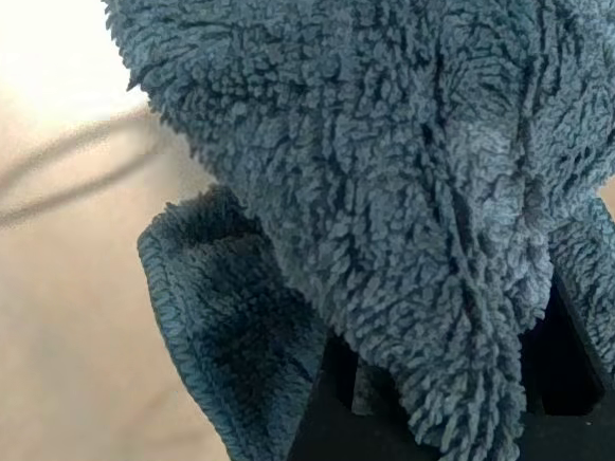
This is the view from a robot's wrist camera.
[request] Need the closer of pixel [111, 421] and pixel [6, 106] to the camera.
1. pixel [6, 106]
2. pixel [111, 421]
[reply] 1
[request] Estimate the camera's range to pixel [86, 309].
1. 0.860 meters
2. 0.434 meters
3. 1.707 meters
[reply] 2
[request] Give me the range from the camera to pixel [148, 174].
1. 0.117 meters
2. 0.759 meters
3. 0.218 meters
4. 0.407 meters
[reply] 4
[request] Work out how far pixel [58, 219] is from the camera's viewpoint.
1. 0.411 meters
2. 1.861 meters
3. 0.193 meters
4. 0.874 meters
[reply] 1
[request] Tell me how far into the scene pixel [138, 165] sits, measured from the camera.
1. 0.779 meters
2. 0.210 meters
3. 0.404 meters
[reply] 3
